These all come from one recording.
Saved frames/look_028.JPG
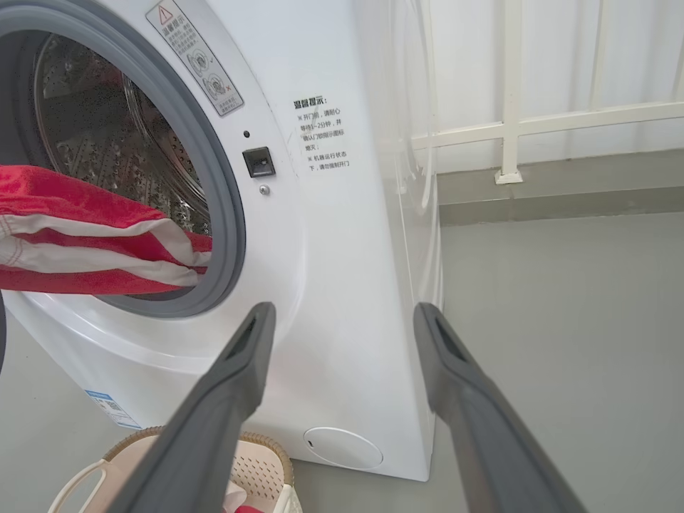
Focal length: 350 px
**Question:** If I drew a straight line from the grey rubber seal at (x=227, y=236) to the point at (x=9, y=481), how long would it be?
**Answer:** 73.6 cm.

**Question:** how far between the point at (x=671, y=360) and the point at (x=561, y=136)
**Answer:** 70.9 cm.

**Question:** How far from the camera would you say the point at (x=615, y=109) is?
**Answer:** 84.5 cm.

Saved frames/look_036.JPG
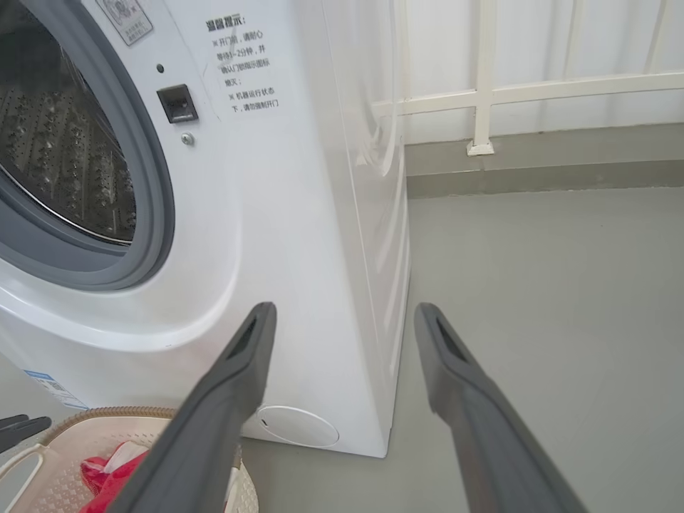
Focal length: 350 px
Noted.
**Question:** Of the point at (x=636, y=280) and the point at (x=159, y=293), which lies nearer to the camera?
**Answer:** The point at (x=159, y=293).

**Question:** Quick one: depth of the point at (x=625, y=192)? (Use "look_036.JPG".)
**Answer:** 83.5 cm.

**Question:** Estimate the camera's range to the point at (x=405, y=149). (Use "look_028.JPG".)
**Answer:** 28.9 cm.

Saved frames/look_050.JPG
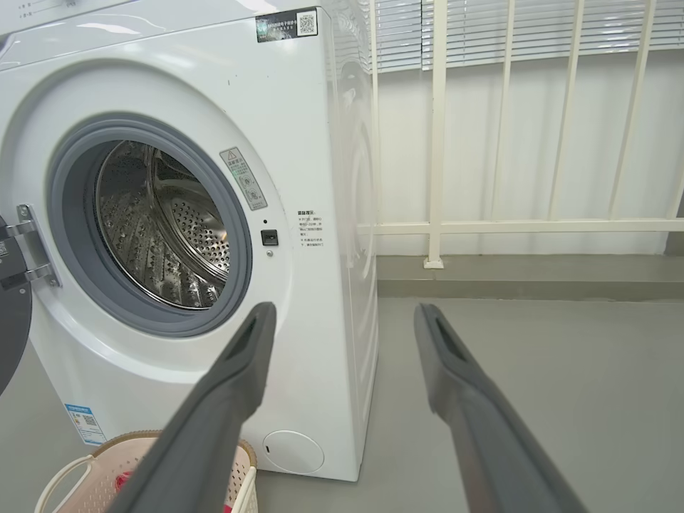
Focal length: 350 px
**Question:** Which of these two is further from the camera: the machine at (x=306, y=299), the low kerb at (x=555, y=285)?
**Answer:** The low kerb.

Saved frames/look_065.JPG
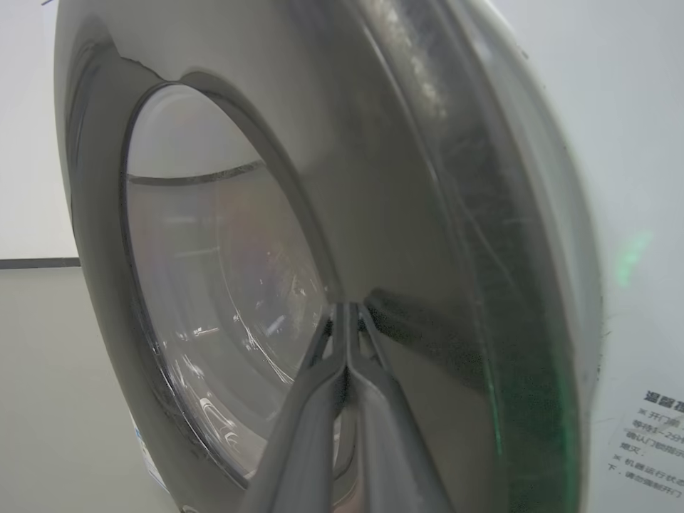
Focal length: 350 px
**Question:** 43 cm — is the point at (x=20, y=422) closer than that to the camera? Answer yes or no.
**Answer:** No.

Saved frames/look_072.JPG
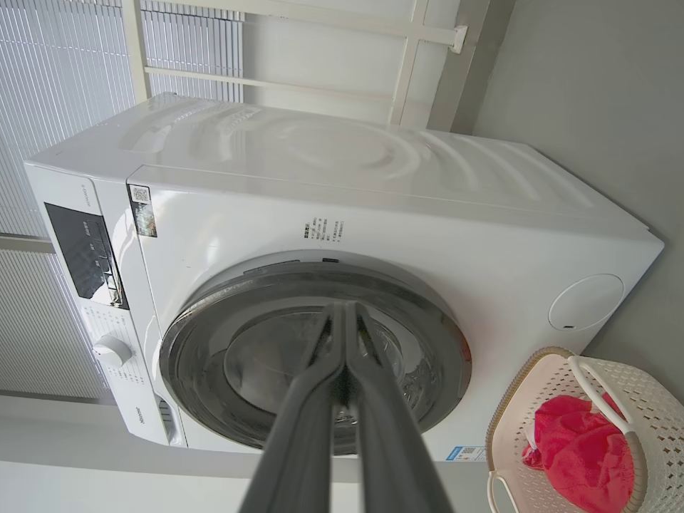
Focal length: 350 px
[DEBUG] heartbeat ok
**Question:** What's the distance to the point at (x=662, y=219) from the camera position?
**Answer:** 43.7 cm.

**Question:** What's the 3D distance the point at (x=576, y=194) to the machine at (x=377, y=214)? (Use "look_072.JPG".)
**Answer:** 31.2 cm.

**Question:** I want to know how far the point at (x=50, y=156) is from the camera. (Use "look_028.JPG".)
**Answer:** 41.0 cm.

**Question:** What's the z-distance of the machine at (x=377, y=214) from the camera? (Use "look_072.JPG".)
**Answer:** 40.4 cm.

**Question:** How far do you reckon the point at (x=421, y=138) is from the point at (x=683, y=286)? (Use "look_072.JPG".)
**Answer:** 43.4 cm.

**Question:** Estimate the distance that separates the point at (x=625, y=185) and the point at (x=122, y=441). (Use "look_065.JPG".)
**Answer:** 85.7 cm.

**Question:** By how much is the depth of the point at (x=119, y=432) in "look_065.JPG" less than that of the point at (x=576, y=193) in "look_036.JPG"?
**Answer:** 18.0 cm.

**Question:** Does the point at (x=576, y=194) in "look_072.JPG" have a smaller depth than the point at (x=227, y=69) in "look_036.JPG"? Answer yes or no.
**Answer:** No.

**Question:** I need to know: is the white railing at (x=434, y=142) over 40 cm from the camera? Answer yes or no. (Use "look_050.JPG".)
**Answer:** Yes.

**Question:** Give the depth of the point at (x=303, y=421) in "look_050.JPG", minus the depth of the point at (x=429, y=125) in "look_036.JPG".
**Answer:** -45.0 cm.

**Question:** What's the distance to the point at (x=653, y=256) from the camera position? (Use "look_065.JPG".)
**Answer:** 10.4 cm.

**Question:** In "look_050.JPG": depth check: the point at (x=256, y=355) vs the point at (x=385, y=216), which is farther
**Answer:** The point at (x=385, y=216).

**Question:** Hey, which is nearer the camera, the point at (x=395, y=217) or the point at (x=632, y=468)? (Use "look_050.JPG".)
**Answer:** The point at (x=632, y=468).

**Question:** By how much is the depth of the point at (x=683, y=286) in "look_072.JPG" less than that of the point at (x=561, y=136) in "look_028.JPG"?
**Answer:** 59.9 cm.

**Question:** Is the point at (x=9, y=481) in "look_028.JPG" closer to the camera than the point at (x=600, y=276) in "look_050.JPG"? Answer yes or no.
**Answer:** Yes.

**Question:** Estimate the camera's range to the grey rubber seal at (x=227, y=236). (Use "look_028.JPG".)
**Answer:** 30.8 cm.

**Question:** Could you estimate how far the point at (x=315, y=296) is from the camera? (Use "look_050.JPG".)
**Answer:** 45.1 cm.

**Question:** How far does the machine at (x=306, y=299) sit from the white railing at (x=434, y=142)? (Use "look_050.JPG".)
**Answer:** 80.2 cm.

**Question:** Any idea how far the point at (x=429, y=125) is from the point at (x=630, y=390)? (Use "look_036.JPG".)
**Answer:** 77.0 cm.

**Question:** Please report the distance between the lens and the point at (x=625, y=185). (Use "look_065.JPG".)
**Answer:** 10.2 cm.

